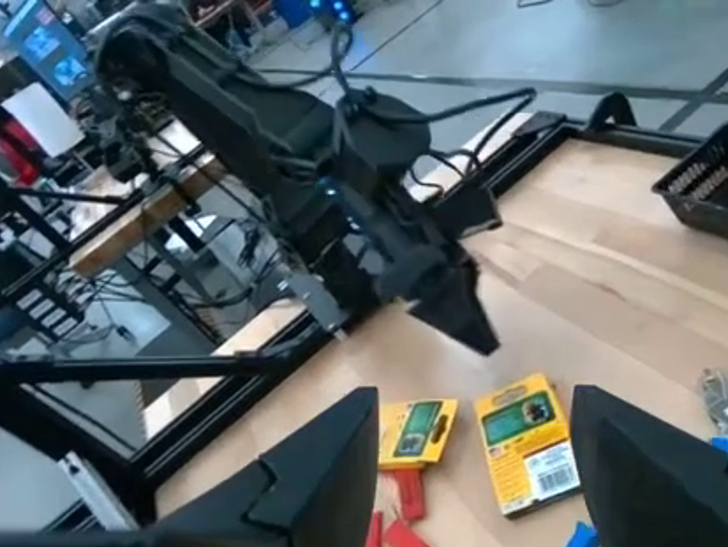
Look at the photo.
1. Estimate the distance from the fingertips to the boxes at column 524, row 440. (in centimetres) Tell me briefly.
It measures 38.3cm.
